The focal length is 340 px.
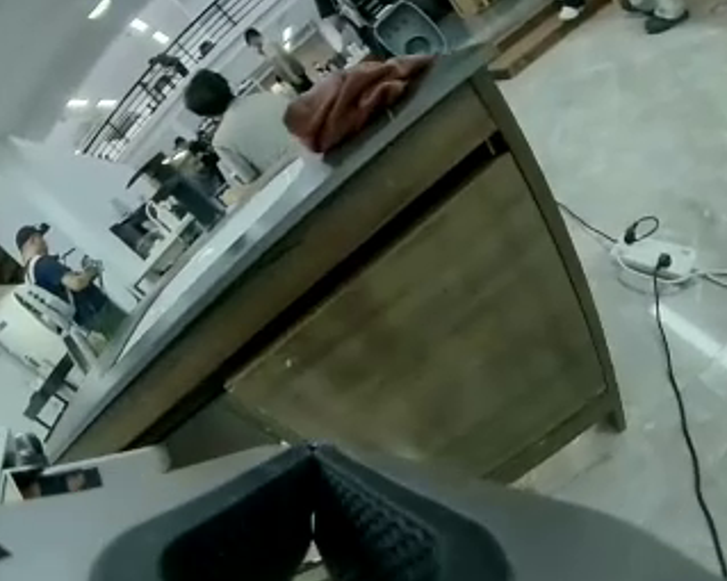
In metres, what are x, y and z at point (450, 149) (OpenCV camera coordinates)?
(0.073, -0.116, 0.271)

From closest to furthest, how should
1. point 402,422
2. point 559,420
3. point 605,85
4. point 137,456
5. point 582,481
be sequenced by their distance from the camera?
point 137,456
point 402,422
point 559,420
point 582,481
point 605,85

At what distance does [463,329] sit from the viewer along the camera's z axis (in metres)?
0.365

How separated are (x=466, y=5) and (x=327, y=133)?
4.739 metres

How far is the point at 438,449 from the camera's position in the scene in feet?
1.518

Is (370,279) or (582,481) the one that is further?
(582,481)

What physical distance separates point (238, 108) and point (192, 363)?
5.253ft

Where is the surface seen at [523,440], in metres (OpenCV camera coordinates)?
(0.260, 0.241, 0.515)

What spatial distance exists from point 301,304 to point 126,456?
20.1 centimetres

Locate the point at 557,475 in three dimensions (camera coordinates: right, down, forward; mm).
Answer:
(414, 385, 642)

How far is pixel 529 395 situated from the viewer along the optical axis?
453 mm

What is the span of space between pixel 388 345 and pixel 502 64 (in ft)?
8.847

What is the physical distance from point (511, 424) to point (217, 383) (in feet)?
1.348

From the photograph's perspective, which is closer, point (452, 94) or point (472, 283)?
point (452, 94)

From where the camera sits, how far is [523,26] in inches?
87.19

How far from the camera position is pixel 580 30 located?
196.1 centimetres

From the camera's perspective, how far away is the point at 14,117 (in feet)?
7.004

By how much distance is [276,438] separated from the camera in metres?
0.381

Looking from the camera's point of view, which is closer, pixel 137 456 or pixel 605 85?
pixel 137 456

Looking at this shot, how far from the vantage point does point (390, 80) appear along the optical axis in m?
0.275

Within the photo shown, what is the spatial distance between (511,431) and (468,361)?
19.5 centimetres

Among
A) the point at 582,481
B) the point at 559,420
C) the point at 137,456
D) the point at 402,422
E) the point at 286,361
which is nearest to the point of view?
the point at 137,456

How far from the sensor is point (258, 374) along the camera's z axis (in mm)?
336
